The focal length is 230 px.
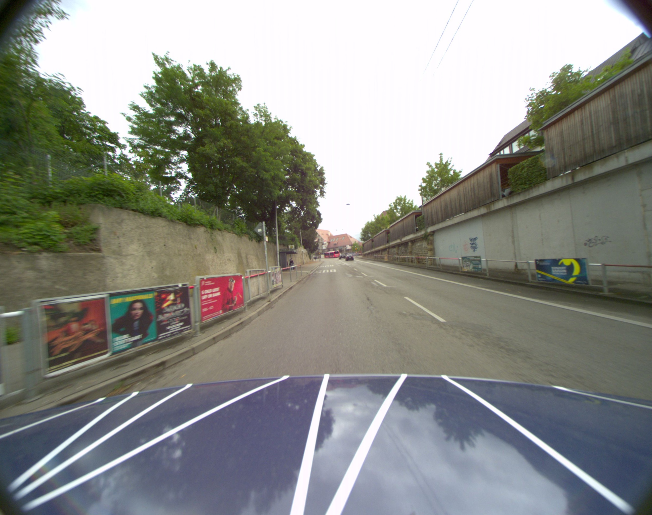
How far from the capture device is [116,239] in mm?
7025

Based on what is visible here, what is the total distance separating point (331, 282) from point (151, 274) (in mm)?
9284

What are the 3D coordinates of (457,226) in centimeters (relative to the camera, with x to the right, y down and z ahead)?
(999, -259, 1753)

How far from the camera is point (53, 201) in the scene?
6.55 m

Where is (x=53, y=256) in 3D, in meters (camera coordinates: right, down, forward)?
(-6.46, -0.09, 5.40)

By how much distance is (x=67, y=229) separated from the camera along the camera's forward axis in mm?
6291

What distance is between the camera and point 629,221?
294 inches

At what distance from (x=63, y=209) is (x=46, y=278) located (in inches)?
105

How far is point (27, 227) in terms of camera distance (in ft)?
17.8

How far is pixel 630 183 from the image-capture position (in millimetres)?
7379

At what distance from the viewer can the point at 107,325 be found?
3.14 m

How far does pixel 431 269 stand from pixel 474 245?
3.78 metres

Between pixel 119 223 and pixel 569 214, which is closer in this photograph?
pixel 119 223

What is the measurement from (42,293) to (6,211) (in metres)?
2.06

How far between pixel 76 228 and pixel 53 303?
234cm

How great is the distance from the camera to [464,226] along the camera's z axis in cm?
1666

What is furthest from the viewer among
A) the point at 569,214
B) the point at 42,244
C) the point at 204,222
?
the point at 204,222

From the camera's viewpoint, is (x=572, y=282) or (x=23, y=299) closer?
(x=23, y=299)

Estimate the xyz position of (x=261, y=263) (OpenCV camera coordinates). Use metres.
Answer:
(-6.03, 0.28, 20.98)

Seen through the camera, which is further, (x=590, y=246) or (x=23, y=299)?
(x=590, y=246)

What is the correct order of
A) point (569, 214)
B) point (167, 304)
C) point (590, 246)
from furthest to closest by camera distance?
point (569, 214)
point (590, 246)
point (167, 304)

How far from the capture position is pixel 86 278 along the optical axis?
19.6 ft

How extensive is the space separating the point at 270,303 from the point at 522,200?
12.8 meters
